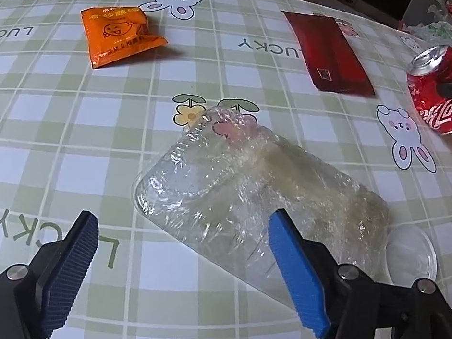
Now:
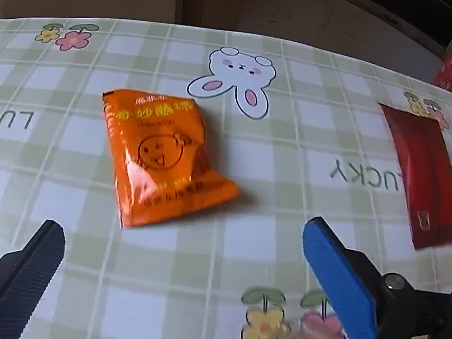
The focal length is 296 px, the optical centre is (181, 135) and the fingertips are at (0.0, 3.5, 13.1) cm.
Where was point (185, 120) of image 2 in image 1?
[135, 16]
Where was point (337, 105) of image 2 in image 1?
[248, 14]
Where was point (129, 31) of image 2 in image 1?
out of view
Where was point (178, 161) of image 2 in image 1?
[129, 29]
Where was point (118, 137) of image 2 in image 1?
[91, 27]
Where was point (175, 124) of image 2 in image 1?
[127, 17]
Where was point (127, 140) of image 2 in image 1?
[97, 26]
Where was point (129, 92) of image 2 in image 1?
[98, 8]
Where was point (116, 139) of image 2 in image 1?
[90, 29]
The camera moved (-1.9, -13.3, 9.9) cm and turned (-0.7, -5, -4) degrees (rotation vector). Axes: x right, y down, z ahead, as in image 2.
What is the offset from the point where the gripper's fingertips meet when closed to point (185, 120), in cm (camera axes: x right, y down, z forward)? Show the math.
Match in image 1: (135, 16)
Lens distortion: too large to triangulate
Depth ≈ 22.0 cm
Right of the camera = (x − centre x) × depth ÷ focal length = (185 − 181) × 22.0 ÷ 296 = 0.3 cm
Down from the camera = (y − centre y) × depth ÷ focal length = (120 − 135) × 22.0 ÷ 296 = -1.1 cm
From the fingertips = (right, down, depth) − fingertips = (0.3, -1.1, 22.0) − (0.0, 3.5, 13.1) = (0.3, -4.6, 8.9) cm
If I closed now, would that point be between the fingertips? no
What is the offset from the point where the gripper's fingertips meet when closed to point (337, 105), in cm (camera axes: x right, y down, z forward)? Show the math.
Match in image 1: (248, 14)
Lens distortion: too large to triangulate
Depth ≈ 26.7 cm
Right of the camera ≈ 15.7 cm
Down from the camera ≈ -3.1 cm
From the fingertips = (right, down, depth) − fingertips = (15.7, -3.1, 26.7) − (0.0, 3.5, 13.1) = (15.7, -6.6, 13.6) cm
If I closed now, would that point be between the fingertips? no
